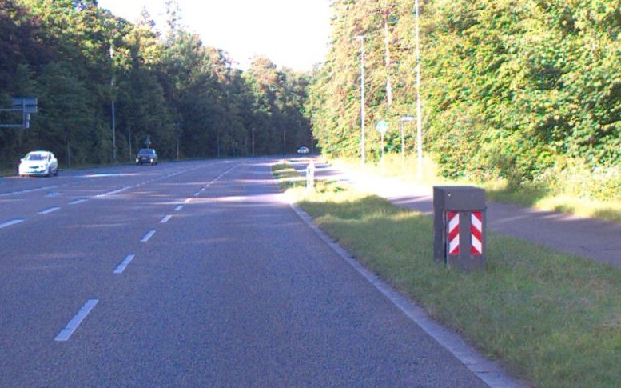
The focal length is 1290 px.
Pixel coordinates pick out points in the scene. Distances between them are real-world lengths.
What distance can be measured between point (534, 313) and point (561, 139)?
25759 mm

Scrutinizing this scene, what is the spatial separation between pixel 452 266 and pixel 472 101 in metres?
29.8

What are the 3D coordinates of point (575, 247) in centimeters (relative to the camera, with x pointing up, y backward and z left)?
(-81, -2082, -420)

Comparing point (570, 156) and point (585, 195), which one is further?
point (570, 156)

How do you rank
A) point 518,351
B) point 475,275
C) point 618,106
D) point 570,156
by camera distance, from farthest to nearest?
point 570,156
point 618,106
point 475,275
point 518,351

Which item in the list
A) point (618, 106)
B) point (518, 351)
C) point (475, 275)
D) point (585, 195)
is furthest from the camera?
point (618, 106)

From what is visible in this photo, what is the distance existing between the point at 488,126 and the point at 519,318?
1296 inches

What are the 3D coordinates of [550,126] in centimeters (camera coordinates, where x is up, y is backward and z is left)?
(188, -3771, -690)

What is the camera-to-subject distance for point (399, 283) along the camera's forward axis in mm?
15422

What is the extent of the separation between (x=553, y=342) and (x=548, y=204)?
72.7 feet

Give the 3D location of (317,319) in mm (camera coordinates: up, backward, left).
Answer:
(-1131, -12333, -64)

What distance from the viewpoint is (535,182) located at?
120 ft

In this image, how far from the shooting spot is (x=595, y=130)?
3572 centimetres

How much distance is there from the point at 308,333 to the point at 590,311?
2.85 metres

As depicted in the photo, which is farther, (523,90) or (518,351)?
(523,90)

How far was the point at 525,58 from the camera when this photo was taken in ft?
119

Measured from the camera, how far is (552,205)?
31.5 meters

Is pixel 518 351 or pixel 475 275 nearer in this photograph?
pixel 518 351

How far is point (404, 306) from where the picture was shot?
13.5 meters

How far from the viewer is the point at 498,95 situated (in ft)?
139

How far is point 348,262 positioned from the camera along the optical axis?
744 inches

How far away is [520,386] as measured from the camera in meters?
8.91

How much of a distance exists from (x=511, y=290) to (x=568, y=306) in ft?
3.39
